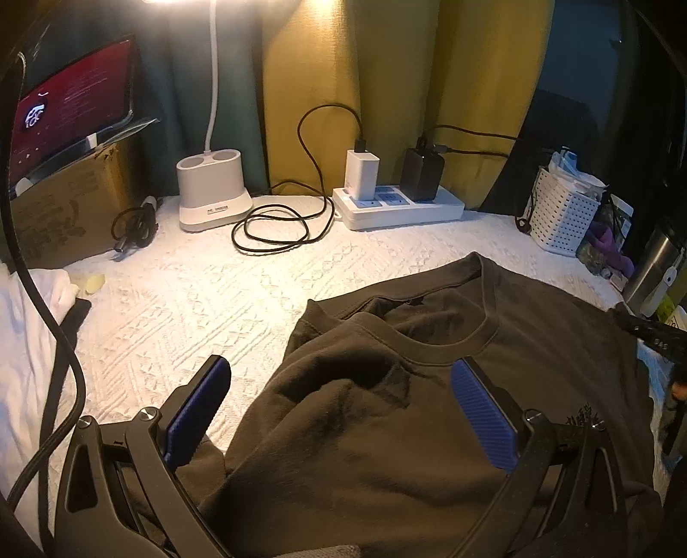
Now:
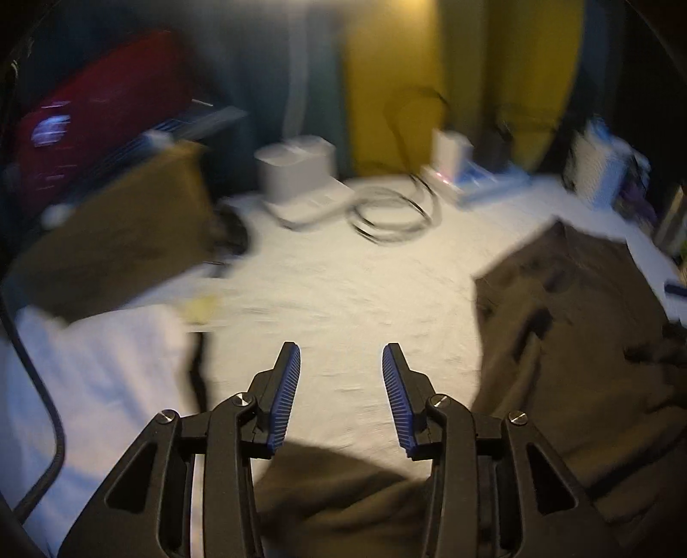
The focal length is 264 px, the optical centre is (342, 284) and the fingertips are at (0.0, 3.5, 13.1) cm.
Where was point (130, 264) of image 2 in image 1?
[64, 238]
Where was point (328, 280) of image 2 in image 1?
[182, 279]
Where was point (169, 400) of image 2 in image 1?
[44, 339]
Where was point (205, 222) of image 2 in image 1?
[119, 213]
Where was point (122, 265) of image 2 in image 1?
[59, 237]
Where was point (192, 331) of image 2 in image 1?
[80, 297]
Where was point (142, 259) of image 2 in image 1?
[72, 235]
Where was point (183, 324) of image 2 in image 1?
[78, 291]
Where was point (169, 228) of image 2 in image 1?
[91, 214]
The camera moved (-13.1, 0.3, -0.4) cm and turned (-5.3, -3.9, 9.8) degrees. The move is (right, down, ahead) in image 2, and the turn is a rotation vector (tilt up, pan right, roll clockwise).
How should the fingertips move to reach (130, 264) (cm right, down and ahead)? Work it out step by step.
In image 1: (64, 238)
Lens distortion: too large to triangulate
Depth ≈ 20.2 cm
Right of the camera ≈ -21.4 cm
Down from the camera ≈ -2.0 cm
From the fingertips = (right, down, depth) - fingertips = (-21.4, -2.0, 20.2) - (0.0, 3.5, 13.1) = (-21.4, -5.5, 7.1) cm
Is that point where the fingertips would close? no
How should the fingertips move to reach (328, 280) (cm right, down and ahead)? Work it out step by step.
In image 1: (182, 279)
Lens distortion: too large to triangulate
Depth ≈ 24.1 cm
Right of the camera = (x - centre x) × depth / focal length = (328 - 342) × 24.1 / 264 = -1.3 cm
Down from the camera = (y - centre y) × depth / focal length = (280 - 284) × 24.1 / 264 = -0.4 cm
From the fingertips = (right, down, depth) - fingertips = (-1.3, -0.4, 24.1) - (0.0, 3.5, 13.1) = (-1.3, -3.9, 11.0) cm
Is that point where the fingertips would close? no
